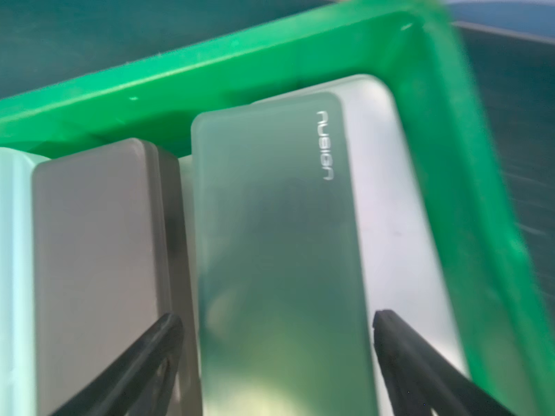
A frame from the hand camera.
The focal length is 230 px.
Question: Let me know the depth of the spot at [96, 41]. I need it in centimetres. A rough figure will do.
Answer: 18

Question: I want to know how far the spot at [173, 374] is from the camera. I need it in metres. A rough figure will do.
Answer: 0.09

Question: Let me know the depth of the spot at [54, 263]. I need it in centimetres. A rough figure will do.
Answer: 11

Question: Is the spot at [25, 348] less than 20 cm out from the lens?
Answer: Yes

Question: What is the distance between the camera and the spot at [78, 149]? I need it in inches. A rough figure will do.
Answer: 6

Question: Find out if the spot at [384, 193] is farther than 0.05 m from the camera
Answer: Yes

